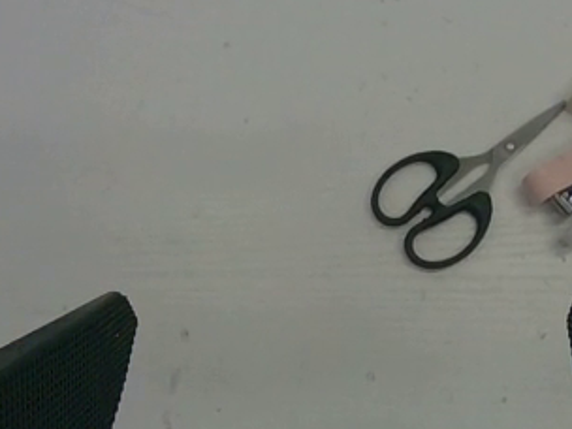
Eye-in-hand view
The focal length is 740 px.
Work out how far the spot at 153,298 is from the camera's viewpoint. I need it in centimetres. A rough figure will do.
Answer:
Roughly 37 cm.
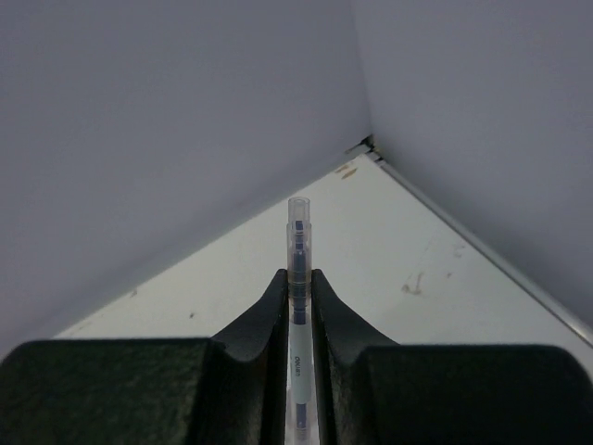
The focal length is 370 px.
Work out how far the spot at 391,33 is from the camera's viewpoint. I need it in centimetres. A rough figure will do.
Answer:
Roughly 46 cm.
